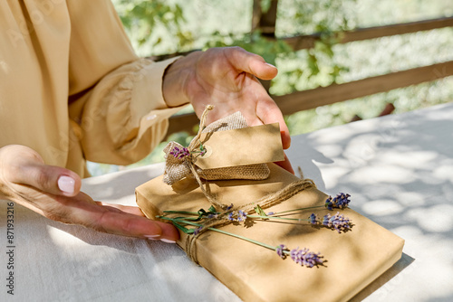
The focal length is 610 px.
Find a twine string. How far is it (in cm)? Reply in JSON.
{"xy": [248, 211], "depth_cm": 56.7}
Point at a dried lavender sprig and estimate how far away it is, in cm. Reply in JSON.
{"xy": [280, 250], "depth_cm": 52.0}
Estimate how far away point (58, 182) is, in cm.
52.8
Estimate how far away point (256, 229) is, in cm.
55.1
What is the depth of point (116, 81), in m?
0.800
